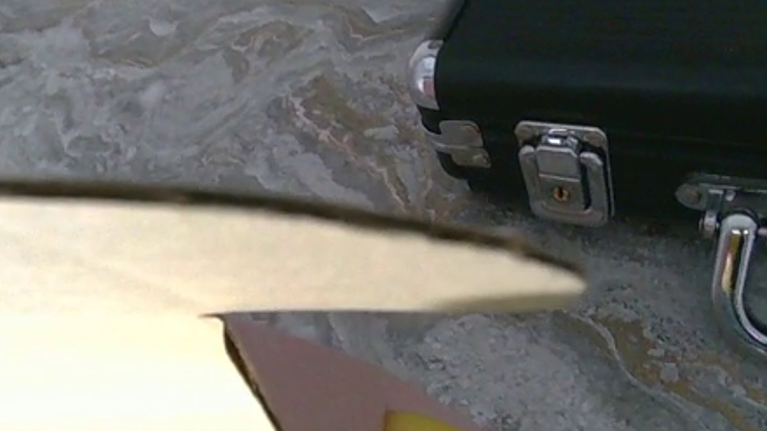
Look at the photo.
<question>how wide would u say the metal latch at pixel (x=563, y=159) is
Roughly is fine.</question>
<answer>0.03 m</answer>
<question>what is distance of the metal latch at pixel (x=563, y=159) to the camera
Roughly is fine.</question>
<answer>0.20 m</answer>
